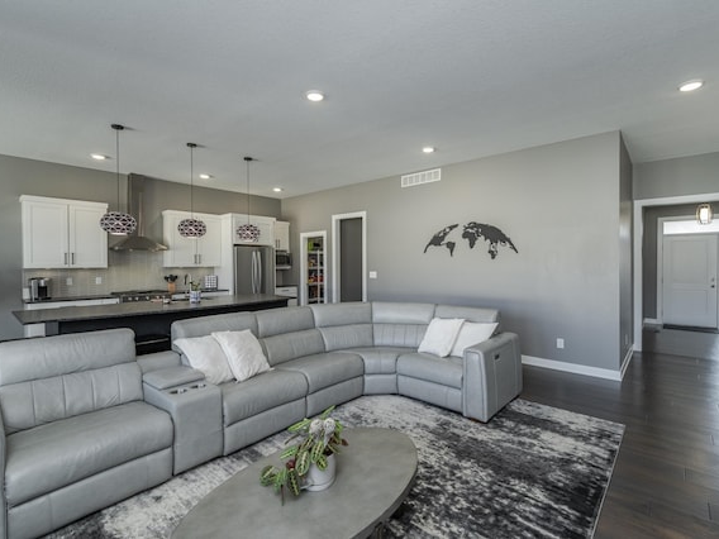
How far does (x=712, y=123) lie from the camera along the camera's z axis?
3905 millimetres

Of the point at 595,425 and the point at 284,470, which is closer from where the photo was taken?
the point at 284,470

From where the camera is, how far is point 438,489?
2.26 meters

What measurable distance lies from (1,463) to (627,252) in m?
6.17

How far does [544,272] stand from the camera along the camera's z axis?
4762mm

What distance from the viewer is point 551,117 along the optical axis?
3.79 meters

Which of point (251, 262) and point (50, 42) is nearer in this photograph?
point (50, 42)

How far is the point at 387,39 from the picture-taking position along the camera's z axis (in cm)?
251

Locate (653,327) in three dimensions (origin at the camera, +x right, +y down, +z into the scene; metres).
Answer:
(6.16, 1.21, 7.49)

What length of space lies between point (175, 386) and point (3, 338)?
4526 millimetres

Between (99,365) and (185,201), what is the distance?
5073mm

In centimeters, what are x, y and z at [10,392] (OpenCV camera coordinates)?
(-213, 75, 231)

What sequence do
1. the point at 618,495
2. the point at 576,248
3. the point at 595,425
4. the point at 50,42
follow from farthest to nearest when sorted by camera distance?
the point at 576,248 > the point at 595,425 > the point at 50,42 > the point at 618,495

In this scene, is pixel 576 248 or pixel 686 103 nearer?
pixel 686 103

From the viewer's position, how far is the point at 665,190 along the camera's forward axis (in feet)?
17.2

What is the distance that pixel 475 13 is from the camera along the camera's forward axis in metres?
2.22

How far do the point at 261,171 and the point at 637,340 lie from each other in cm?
663

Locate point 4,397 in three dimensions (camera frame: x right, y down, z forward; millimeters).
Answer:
(-2132, 774, 2272)

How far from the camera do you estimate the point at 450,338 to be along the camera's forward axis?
12.5 ft

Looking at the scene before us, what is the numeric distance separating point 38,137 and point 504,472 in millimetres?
6050

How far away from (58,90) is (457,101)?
3578 millimetres

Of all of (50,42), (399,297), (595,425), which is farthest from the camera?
(399,297)

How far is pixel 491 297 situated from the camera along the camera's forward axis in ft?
17.2
